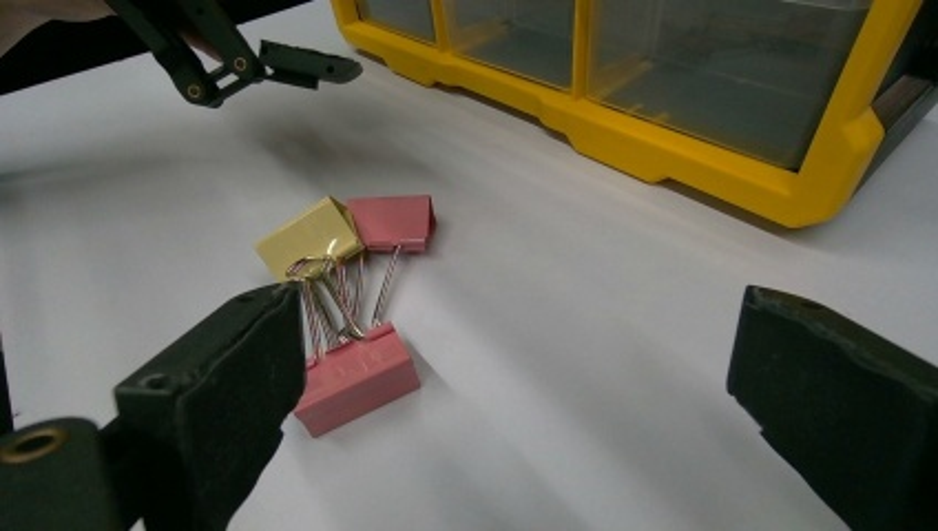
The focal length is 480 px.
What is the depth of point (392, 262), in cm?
21.7
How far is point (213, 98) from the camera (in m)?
0.205
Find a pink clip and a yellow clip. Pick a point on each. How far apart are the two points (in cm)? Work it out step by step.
Pink clip: at (363, 377), depth ≈ 16.3 cm
Yellow clip: at (317, 235), depth ≈ 21.2 cm
Difference across the image ≈ 6.0 cm
Depth difference = 21.2 − 16.3 = 4.9 cm
Distance = √(difference across the image² + depth difference²) = √(6.0² + 4.9²) = 7.7 cm
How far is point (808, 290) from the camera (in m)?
0.186
